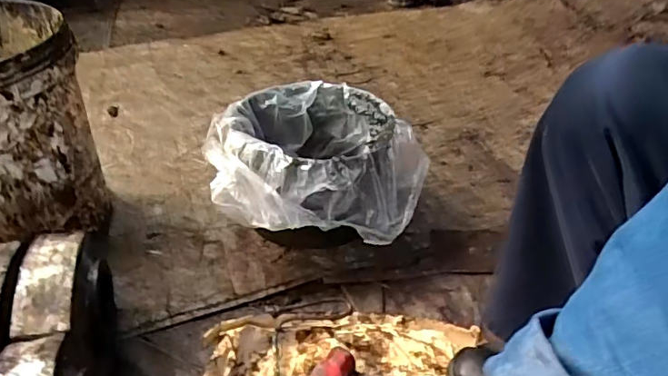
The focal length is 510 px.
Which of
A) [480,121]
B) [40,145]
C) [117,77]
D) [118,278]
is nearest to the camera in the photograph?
[40,145]

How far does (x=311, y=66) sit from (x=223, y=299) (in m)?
0.638

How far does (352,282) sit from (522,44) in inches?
31.90

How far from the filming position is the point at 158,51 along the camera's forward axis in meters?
1.284

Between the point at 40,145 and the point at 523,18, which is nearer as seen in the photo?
the point at 40,145

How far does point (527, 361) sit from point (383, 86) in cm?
92.8

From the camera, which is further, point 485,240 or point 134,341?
point 485,240

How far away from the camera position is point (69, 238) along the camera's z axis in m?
0.632

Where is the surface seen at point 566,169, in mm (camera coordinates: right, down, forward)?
(187, -15, 421)

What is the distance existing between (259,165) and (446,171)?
1.306 ft

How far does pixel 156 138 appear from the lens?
1.060 meters

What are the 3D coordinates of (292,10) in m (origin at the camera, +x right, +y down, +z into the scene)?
(-0.110, -0.469, 1.329)

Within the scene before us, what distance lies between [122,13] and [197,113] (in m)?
0.544

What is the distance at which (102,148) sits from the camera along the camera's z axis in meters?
1.014

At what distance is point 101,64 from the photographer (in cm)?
127.0

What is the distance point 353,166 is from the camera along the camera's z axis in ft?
2.463

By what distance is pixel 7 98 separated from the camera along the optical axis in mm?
633

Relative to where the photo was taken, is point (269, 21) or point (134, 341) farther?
point (269, 21)

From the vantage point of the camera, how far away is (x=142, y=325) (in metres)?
0.734

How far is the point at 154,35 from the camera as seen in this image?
1363mm

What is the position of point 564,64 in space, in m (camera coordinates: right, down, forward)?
(0.554, -0.297, 1.243)

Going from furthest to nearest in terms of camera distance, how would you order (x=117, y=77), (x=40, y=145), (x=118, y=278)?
(x=117, y=77)
(x=118, y=278)
(x=40, y=145)

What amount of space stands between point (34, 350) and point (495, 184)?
2.505ft
